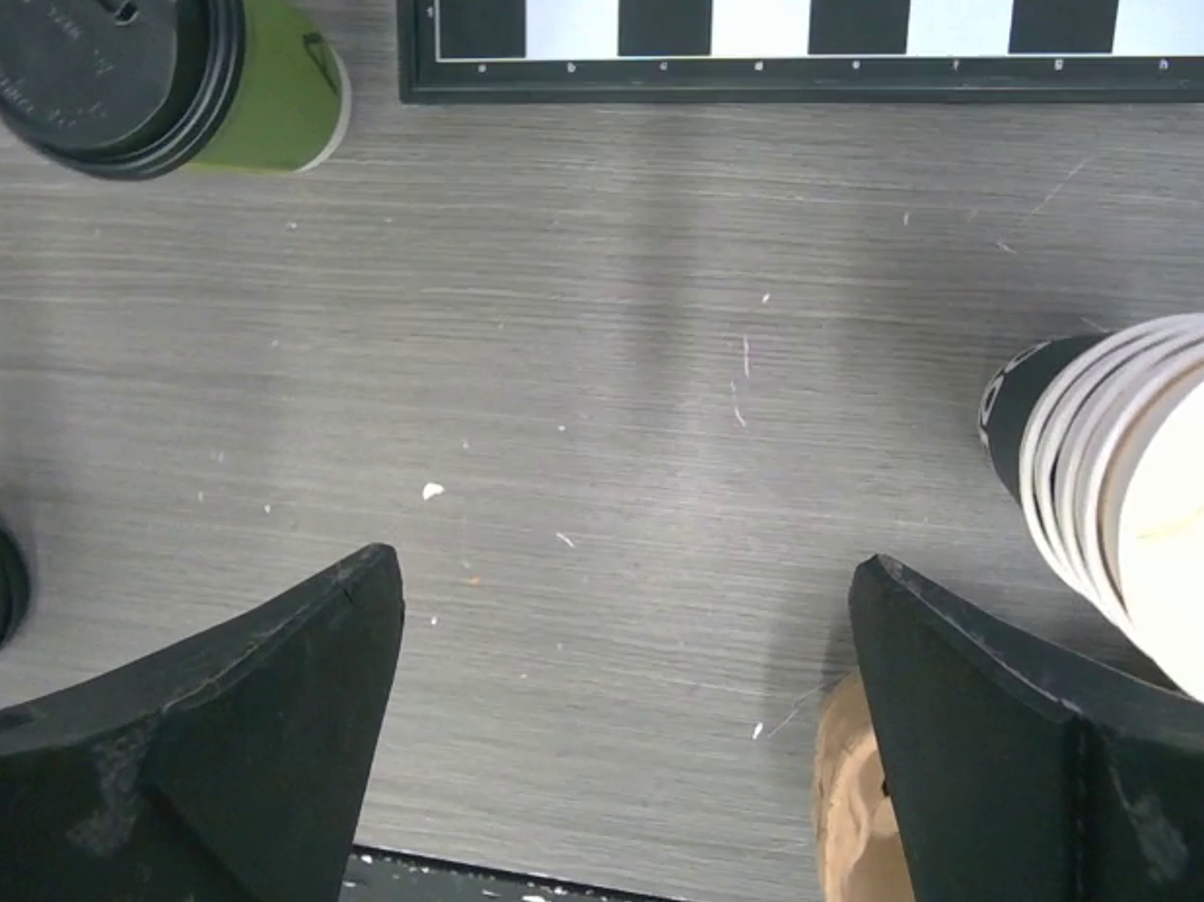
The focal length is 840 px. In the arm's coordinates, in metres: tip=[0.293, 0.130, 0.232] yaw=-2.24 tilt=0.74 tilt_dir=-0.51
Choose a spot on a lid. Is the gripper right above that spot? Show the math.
Lid: pixel (82, 55)
Spot straight below the gripper: (705, 435)
Offset right in the image ≈ -0.179 m
Offset up in the image ≈ 0.125 m
Image right, in the arm's axes = (cos(yaw), sin(yaw)) = (cos(-2.24), sin(-2.24)) = (-0.620, -0.784)
Image up, in the arm's axes = (-sin(yaw), cos(yaw)) = (0.784, -0.620)
Move = offset right × image right + offset up × image up = -0.179 × (-0.620, -0.784) + 0.125 × (0.784, -0.620) = (0.209, 0.063) m
New position = tip + move = (0.293, 0.130) + (0.209, 0.063) = (0.502, 0.193) m
Distance to move = √(0.209² + 0.063²) = 0.218 m
Lined up (within 0.02 m)? 0.218 ≥ 0.02, so no
